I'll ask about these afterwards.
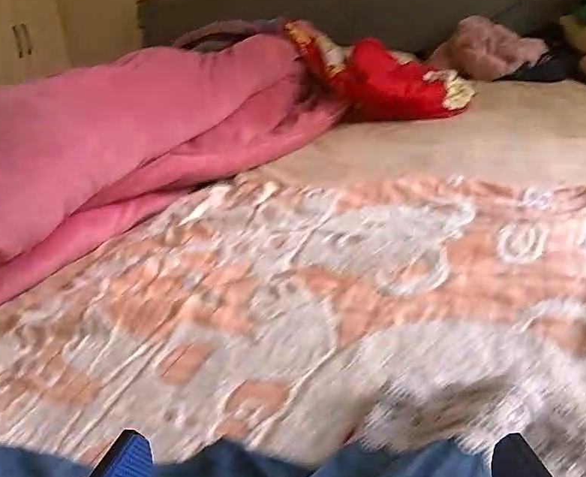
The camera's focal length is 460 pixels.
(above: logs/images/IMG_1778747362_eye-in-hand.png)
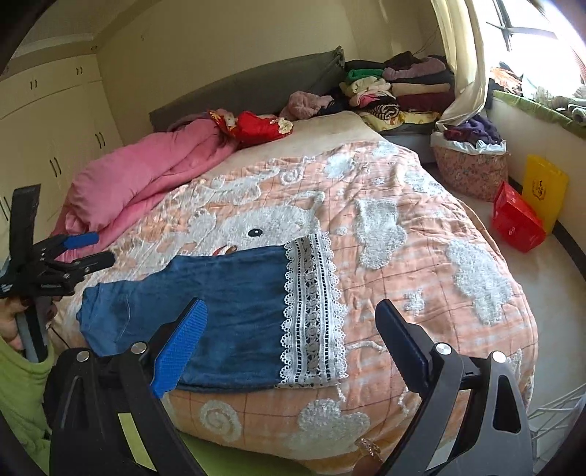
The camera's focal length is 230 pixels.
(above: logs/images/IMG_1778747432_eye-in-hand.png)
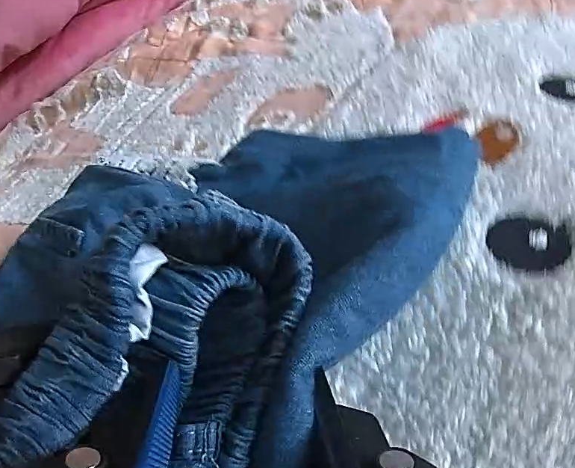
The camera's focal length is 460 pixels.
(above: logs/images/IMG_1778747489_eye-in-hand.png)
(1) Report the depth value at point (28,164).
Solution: Depth: 0.386 metres.
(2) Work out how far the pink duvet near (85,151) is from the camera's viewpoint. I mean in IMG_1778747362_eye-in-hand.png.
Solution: Around 0.594 metres.
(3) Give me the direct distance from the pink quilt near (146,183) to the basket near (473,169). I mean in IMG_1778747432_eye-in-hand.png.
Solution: They're about 1.635 metres apart.
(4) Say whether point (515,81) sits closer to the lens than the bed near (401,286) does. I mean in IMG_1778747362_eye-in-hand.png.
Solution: no
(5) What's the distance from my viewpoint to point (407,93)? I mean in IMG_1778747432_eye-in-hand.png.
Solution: The depth is 1.218 metres.
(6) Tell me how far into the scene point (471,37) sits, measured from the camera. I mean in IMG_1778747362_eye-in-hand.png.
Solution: I'd estimate 1.478 metres.
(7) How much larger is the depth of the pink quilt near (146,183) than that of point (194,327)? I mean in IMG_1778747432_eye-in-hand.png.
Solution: 0.604 metres, approximately.
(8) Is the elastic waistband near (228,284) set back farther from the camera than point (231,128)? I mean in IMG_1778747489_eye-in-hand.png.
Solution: no
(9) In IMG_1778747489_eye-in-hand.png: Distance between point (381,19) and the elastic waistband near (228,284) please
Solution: Around 0.267 metres, point to point.
